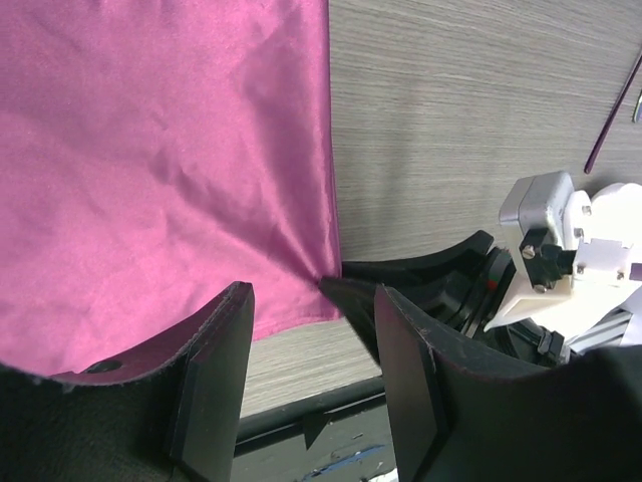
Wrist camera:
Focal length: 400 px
How far away from the viewer does the surface at column 90, row 324 sit? Reply in plain English. I'd say 237 millimeters.
How far away from the viewer does the surface at column 162, row 288 sit? Reply in plain English. I'd say 252 millimeters.
How far away from the viewer does the surface at column 166, row 55 sit? Reply in plain English. I'd say 208 millimeters.
